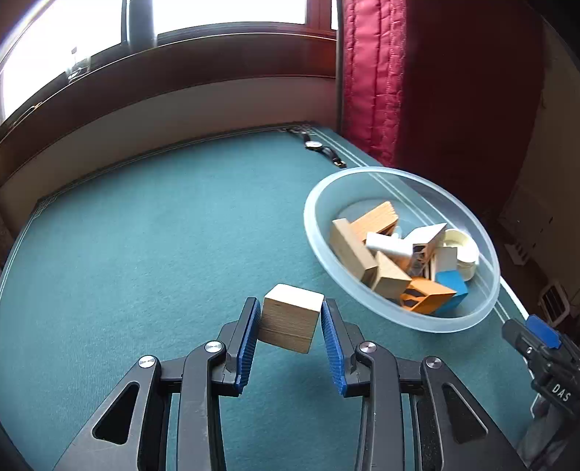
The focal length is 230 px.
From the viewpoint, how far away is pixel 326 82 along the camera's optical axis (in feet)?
1.539

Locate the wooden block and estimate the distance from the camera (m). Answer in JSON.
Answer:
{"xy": [291, 318], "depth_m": 0.112}

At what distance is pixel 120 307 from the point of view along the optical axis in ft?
0.521

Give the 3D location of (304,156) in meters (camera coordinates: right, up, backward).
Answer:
(0.025, 0.136, -0.369)

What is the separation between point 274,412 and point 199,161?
370 mm

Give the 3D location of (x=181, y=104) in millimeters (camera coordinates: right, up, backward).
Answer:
(-230, 281, -380)

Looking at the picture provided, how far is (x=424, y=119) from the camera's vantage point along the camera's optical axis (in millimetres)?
310

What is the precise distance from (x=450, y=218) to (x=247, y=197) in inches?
10.76

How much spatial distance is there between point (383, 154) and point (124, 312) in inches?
17.84

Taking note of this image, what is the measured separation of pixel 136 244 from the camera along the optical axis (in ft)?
0.705

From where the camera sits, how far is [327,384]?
13.0 cm

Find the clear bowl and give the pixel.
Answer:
(314,232)

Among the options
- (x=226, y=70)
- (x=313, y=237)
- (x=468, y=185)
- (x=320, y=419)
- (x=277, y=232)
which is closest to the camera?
(x=320, y=419)

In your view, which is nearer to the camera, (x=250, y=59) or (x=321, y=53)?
(x=250, y=59)

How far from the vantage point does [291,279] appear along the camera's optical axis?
0.193 m

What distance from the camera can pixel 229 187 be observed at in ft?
0.962

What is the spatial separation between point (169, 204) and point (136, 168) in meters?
0.184

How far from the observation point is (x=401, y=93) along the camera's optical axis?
28.2 cm
